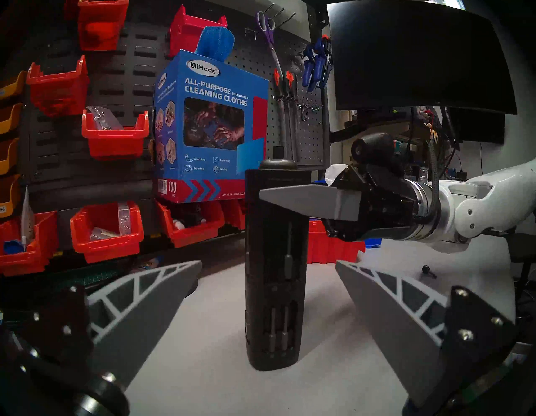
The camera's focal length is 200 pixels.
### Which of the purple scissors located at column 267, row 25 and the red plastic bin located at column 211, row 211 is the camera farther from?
the purple scissors

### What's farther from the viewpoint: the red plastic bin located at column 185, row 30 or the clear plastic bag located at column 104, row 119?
the red plastic bin

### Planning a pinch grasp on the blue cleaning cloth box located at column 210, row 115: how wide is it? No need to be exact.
210 mm

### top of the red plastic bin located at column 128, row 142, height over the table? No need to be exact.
300 mm

